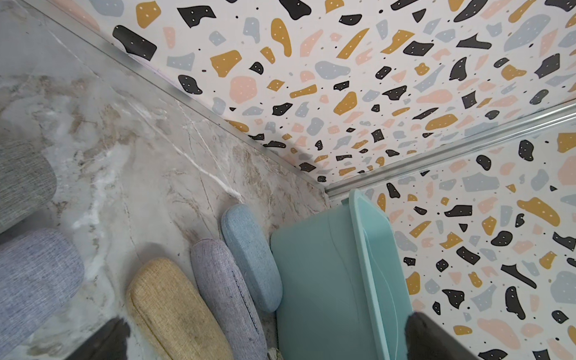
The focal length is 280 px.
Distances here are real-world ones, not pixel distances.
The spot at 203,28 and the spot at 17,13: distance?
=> roughly 19.2 cm
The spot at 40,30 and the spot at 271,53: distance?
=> roughly 27.6 cm
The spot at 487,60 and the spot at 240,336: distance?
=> roughly 55.4 cm
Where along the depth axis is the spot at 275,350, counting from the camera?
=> roughly 40.6 cm
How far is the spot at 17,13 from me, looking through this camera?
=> roughly 25.0 cm
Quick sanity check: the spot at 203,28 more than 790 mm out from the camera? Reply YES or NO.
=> NO
